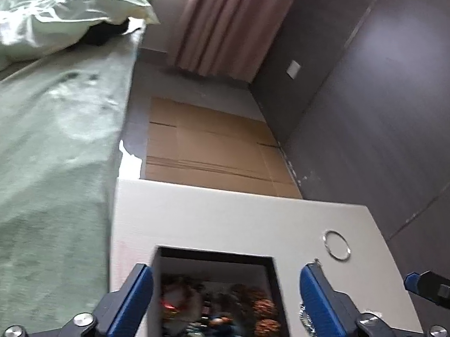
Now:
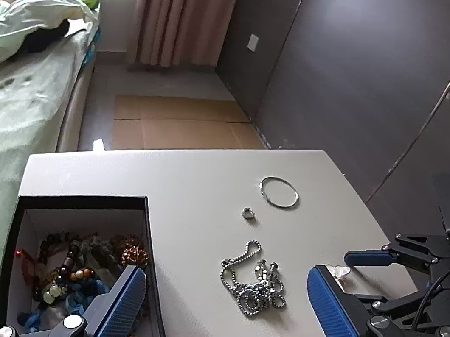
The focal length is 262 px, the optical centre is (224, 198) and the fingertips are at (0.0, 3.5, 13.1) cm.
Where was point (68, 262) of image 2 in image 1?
[208, 311]
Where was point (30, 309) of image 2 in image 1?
out of view
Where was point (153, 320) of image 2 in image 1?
out of view
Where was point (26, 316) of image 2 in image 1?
out of view
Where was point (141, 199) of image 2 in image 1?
[268, 259]
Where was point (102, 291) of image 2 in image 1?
[236, 333]
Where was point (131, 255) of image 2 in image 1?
[266, 308]
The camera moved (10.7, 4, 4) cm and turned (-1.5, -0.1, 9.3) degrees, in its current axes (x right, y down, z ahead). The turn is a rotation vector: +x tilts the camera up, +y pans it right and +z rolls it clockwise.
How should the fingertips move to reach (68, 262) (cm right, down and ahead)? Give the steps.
Match in image 1: (208, 311)
Lens distortion: too large to triangulate
Depth by eye ≈ 15.2 cm
Right of the camera ≈ -10.6 cm
Down from the camera ≈ 4.4 cm
From the fingertips = (right, down, depth) − fingertips = (-10.6, 4.4, 15.2) − (0.0, 3.5, 13.1) = (-10.6, 0.9, 2.1) cm
Between the fingers? no
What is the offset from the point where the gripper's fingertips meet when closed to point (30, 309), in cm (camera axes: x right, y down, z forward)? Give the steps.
Match in image 1: out of view, so can't triangulate
Depth by eye ≈ 13.4 cm
Right of the camera ≈ -13.6 cm
Down from the camera ≈ 7.8 cm
From the fingertips = (right, down, depth) − fingertips = (-13.6, 7.8, 13.4) − (0.0, 3.5, 13.1) = (-13.6, 4.3, 0.3) cm
Between the fingers? no
